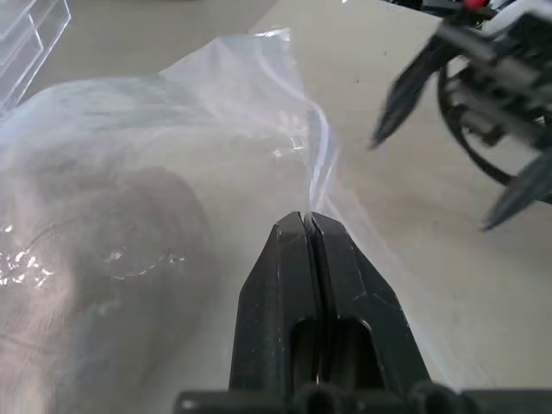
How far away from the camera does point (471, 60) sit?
0.574ft

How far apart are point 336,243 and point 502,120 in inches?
6.38

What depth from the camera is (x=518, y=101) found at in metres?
0.168

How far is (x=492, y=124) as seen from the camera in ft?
0.618

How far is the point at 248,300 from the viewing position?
63mm

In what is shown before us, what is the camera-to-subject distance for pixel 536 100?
16.2cm

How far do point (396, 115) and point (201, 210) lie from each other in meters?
0.116

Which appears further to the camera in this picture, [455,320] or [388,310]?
[455,320]

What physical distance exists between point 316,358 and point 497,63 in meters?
0.173

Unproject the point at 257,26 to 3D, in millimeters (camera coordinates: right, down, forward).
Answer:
(-22, -214, 398)

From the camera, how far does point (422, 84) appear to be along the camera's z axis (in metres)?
0.180

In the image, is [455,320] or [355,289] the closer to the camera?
[355,289]

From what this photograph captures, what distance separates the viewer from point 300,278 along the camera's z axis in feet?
0.214

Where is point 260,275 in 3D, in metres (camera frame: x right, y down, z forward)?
(-0.003, 0.013, 0.068)

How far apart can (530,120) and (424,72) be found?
0.192 ft

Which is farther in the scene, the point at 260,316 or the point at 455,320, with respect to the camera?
the point at 455,320

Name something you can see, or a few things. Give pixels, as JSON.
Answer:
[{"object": "film", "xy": [297, 147]}]

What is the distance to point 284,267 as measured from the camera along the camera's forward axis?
0.067m
